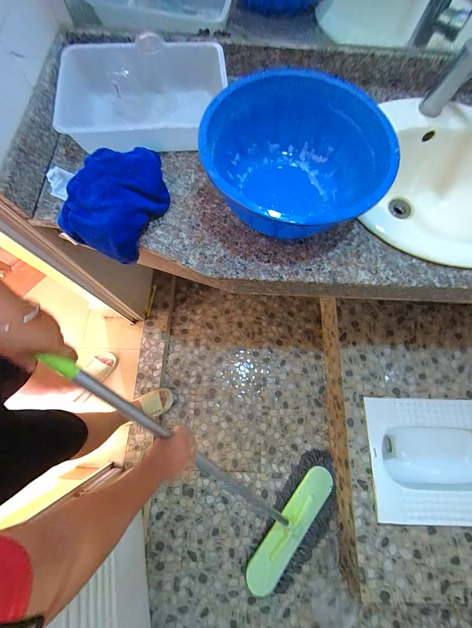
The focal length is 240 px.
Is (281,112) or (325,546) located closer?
(281,112)

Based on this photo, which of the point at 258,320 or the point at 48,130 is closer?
the point at 48,130

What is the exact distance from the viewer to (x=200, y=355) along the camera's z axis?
1087mm

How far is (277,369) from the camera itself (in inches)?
43.47

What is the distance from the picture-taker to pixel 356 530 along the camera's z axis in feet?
2.619

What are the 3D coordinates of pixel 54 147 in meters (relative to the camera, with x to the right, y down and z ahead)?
(-0.361, -0.331, 0.474)

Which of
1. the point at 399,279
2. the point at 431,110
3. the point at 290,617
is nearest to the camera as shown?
the point at 399,279

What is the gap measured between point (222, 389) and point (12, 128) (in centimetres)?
98.0

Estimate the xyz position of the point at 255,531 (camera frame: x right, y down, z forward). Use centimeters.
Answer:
(7.5, 83.6, 91.4)

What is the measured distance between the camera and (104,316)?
1052 millimetres

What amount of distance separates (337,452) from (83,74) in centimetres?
134.2

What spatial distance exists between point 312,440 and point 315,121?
1071 millimetres

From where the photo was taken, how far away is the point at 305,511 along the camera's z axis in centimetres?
91.2

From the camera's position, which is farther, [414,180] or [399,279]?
[414,180]

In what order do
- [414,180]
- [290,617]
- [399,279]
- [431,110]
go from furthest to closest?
[290,617] > [414,180] > [431,110] > [399,279]

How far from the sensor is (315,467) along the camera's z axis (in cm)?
97.1

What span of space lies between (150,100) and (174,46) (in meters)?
0.114

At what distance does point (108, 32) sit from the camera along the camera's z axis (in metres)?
0.482

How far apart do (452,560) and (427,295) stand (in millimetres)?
925

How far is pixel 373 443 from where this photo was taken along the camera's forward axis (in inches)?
34.69

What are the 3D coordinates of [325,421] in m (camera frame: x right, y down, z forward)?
(0.386, 0.463, 1.024)

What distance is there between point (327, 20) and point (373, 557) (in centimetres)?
174.0

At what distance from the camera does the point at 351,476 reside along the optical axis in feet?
2.763
